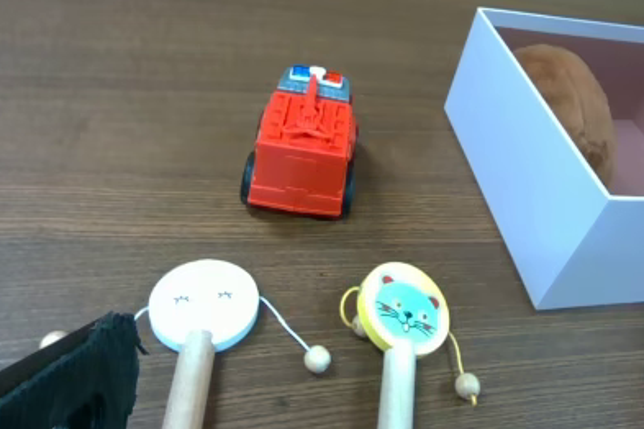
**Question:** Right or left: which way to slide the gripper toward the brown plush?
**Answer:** right

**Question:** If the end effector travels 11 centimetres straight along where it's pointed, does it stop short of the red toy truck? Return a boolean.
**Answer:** true

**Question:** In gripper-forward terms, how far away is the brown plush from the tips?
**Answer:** around 26.3 centimetres

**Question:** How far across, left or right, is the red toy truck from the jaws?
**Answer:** left 5.1 centimetres

